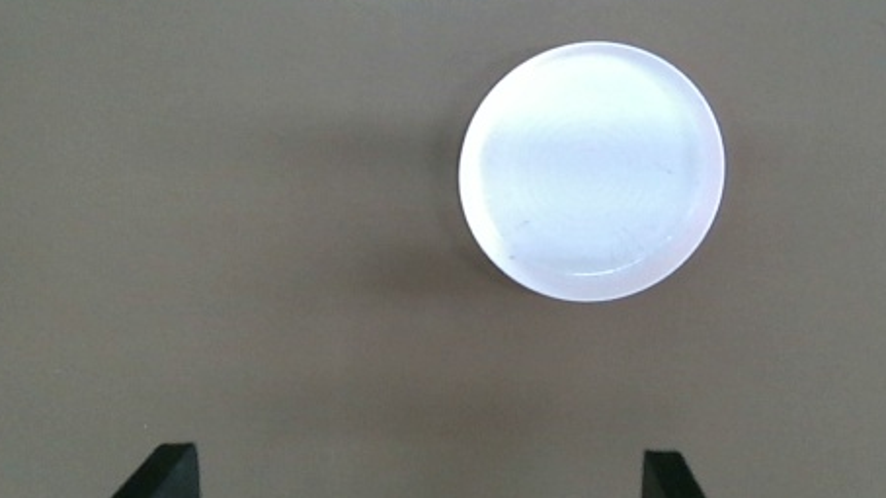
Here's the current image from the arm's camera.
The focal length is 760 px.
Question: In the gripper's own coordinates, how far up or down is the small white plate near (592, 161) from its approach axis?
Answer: Up by 38 millimeters

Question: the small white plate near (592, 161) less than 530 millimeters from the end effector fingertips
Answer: Yes

